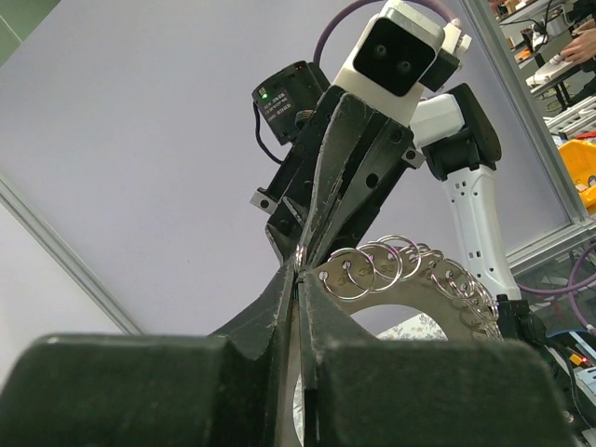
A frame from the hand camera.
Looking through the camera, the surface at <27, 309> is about 0.753 meters away.
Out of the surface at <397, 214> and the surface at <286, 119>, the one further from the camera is the surface at <397, 214>.
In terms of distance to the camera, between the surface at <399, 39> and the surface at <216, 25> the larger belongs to the surface at <216, 25>.
